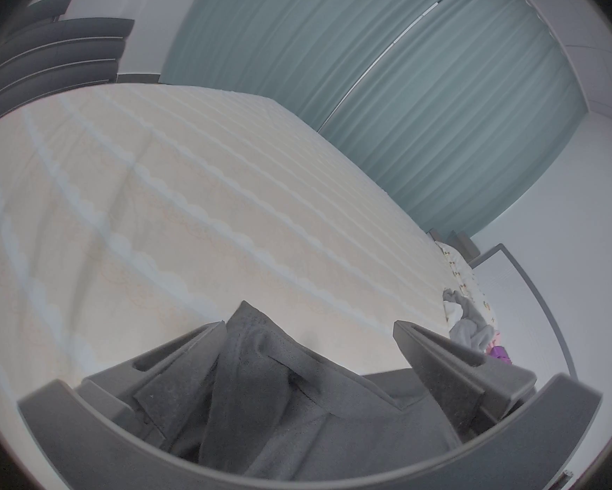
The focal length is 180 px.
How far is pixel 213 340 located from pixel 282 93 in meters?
1.523

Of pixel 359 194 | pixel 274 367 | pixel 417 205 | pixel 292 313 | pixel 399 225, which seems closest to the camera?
pixel 274 367

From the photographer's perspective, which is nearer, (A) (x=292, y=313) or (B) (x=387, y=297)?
(A) (x=292, y=313)

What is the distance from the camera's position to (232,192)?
226mm

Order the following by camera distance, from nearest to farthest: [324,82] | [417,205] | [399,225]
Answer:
[399,225], [324,82], [417,205]

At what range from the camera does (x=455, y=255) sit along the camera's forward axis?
105.6 cm

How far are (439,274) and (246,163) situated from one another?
83.0 centimetres

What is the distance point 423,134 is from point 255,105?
1.176m

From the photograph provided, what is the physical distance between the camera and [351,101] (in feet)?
3.382

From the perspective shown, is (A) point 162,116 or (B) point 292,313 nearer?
(B) point 292,313

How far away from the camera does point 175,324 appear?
108 mm

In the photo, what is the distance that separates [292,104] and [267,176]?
3.969 feet

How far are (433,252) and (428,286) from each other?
552 mm

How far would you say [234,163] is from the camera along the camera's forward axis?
0.266 meters

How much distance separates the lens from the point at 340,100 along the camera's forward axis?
3.408ft

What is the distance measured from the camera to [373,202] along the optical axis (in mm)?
647

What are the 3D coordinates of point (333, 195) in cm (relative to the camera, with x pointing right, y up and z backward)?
(6.8, 12.3, -43.8)

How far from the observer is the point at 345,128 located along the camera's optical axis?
1.146 metres

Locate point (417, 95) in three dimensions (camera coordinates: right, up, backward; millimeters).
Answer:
(766, 1020, -894)

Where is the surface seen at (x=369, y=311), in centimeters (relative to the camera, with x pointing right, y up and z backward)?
(9.0, -9.6, -24.4)

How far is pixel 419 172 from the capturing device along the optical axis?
1.214 m

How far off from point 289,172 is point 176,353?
36.5 cm
